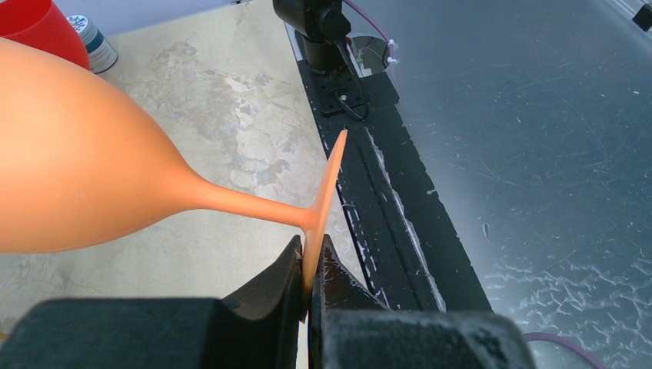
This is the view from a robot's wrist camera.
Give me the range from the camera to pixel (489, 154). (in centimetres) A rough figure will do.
Approximately 42 centimetres.
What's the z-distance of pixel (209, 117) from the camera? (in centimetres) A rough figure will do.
Approximately 50 centimetres.
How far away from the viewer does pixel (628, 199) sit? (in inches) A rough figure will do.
Approximately 15 inches.
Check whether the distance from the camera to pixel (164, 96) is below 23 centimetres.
Nope.
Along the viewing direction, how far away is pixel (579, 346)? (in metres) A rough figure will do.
Approximately 0.31 metres.
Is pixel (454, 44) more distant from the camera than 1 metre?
Nope.
